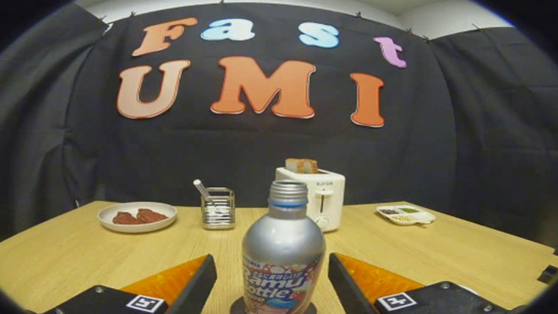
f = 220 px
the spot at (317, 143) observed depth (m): 0.772
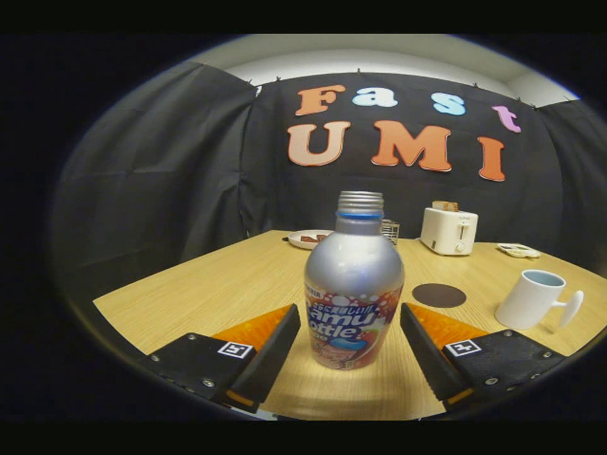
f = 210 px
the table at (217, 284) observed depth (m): 0.342
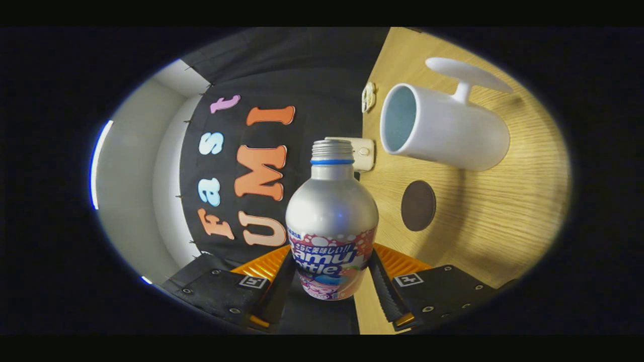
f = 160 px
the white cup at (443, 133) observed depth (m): 0.085
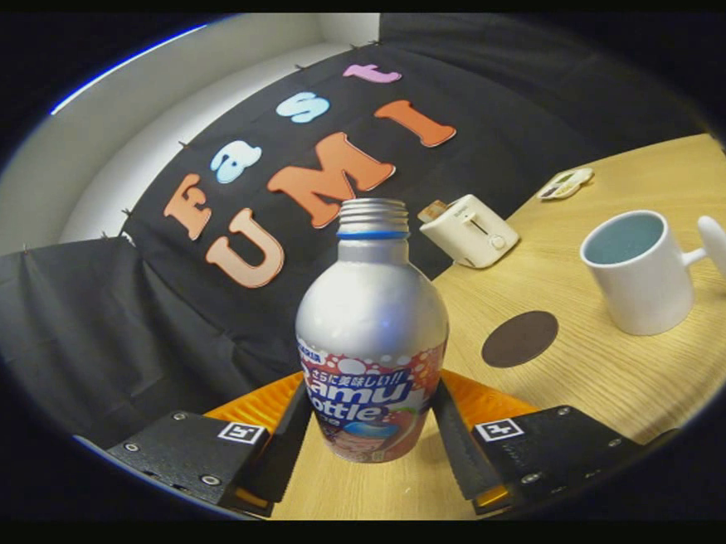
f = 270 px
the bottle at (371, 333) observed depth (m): 0.092
